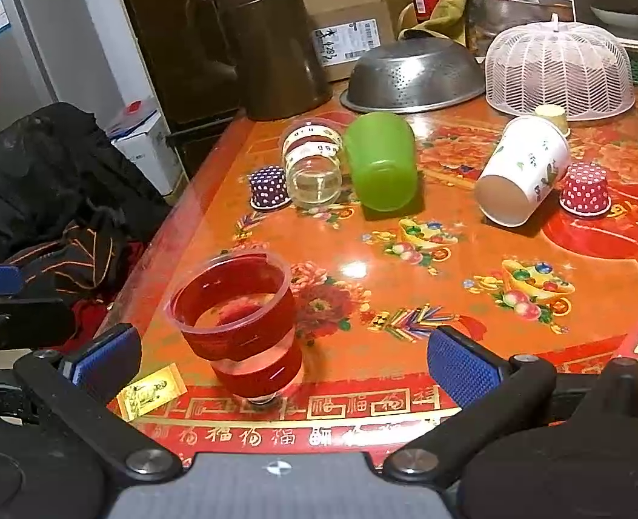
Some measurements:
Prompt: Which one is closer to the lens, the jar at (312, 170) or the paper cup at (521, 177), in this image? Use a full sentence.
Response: The nearer to the camera, of the jar at (312, 170) and the paper cup at (521, 177), is the paper cup.

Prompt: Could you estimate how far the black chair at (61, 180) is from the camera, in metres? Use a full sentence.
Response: The estimated depth of the black chair at (61, 180) from the camera is 1.044 m.

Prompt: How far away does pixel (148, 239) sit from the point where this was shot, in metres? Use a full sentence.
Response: Looking through the camera, pixel (148, 239) is about 1.103 m away.

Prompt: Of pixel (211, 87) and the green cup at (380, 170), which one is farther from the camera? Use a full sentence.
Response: Between pixel (211, 87) and the green cup at (380, 170), the one that lies farther from the camera is pixel (211, 87).

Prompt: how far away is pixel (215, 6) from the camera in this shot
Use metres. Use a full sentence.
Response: The camera sees pixel (215, 6) at a depth of 0.628 m.

